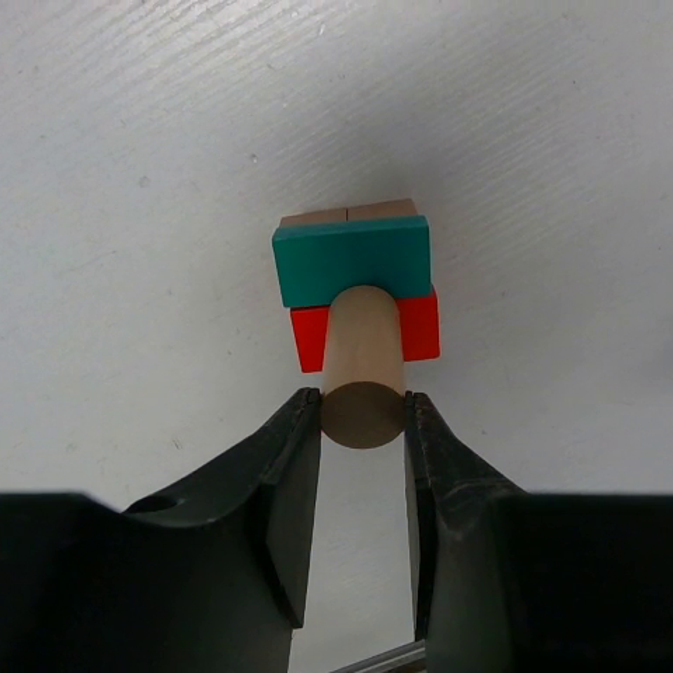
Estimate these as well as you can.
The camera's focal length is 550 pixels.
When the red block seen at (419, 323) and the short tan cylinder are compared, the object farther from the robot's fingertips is the red block.
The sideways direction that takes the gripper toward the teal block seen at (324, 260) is left.
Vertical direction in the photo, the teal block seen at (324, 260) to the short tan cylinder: down.
